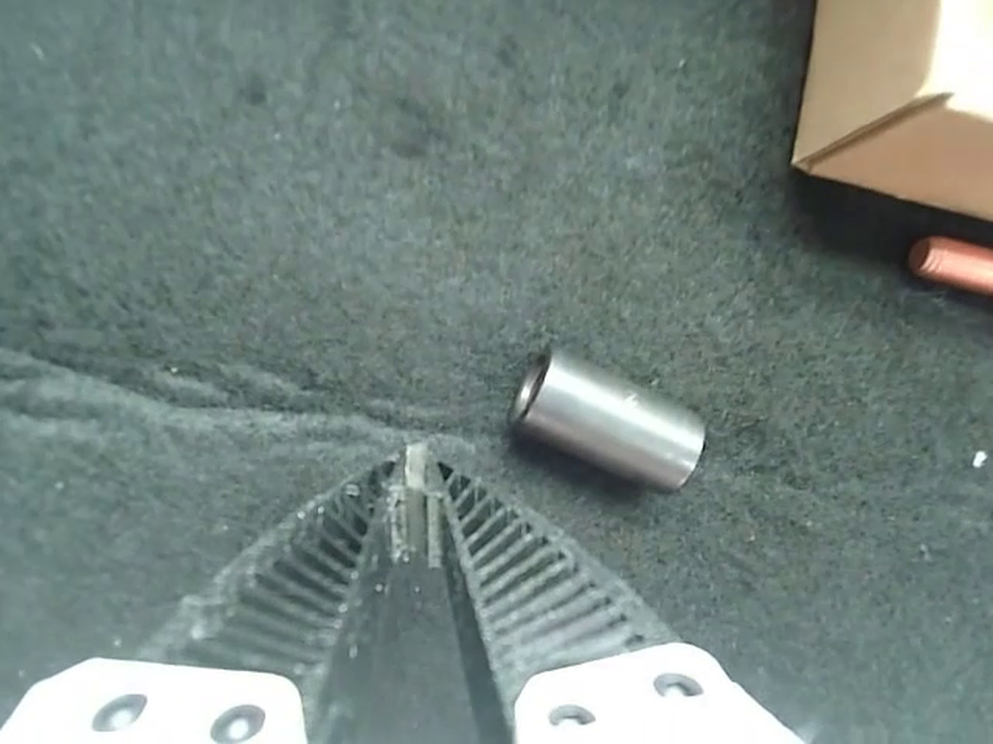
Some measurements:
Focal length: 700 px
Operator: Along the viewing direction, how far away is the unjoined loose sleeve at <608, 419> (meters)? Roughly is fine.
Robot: Around 0.13 m.
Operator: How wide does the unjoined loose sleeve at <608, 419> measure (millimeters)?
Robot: Around 17 mm.
